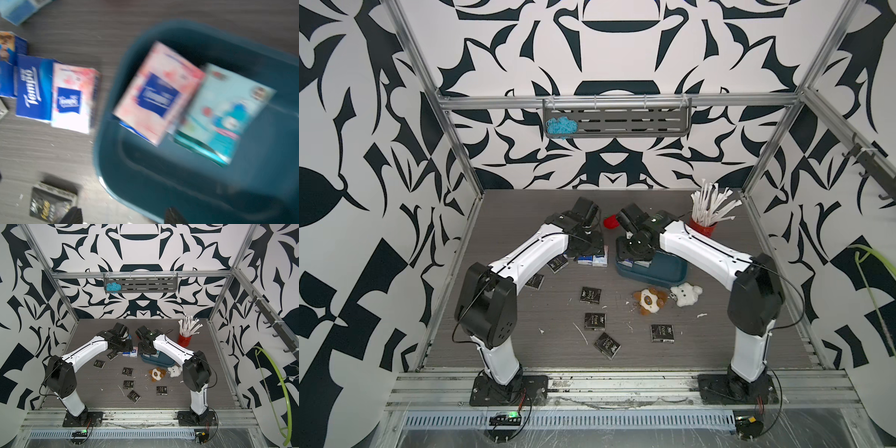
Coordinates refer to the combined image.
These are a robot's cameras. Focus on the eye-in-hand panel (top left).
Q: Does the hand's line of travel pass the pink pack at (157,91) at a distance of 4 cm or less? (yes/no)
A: No
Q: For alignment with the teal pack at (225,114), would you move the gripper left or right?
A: right
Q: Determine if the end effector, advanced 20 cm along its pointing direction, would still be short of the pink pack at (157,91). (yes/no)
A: No
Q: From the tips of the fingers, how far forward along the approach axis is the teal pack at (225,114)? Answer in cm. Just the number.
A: 5.6
